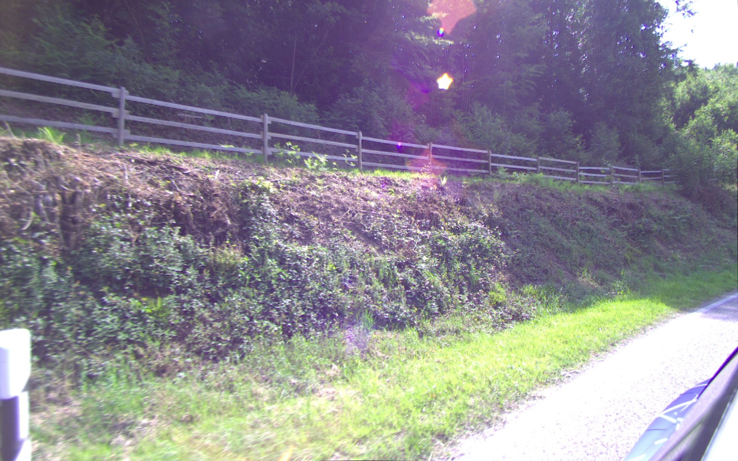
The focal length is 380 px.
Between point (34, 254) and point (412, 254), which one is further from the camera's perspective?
point (412, 254)

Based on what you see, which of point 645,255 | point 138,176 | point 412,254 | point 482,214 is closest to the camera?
point 138,176

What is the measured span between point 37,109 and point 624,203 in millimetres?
18708

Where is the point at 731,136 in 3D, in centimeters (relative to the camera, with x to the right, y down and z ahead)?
(3487, -822, 3623)

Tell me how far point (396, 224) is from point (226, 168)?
3.58 meters

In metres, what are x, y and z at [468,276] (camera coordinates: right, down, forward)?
(2.32, 1.07, 8.45)

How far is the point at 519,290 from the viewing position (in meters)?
8.54

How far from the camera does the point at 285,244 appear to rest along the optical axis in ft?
19.5

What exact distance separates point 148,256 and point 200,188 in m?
1.43

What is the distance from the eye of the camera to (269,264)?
223 inches

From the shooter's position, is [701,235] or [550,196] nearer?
[550,196]

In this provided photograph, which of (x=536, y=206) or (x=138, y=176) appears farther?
(x=536, y=206)

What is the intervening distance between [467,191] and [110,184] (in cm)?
881

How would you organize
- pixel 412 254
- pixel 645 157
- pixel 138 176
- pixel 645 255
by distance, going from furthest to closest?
pixel 645 157 > pixel 645 255 > pixel 412 254 > pixel 138 176

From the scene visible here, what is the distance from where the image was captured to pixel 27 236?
4.15 meters

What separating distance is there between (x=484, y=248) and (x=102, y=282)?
24.9 feet

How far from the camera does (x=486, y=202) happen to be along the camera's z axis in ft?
34.1

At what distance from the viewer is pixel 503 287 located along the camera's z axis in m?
8.22

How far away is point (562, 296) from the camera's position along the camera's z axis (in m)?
8.47

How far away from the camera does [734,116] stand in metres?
39.1

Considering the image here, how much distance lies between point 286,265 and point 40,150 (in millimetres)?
3501

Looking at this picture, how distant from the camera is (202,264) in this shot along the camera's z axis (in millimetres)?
5221

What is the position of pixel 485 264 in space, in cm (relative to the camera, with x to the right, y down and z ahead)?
(280, 84, 878)
